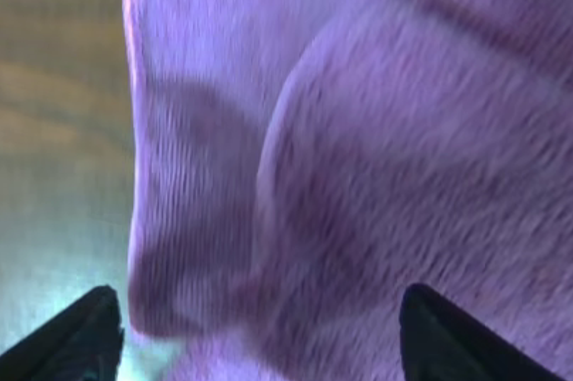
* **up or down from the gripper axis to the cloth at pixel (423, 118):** up
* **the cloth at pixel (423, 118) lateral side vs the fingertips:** right
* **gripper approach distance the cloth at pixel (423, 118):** 2.4 inches
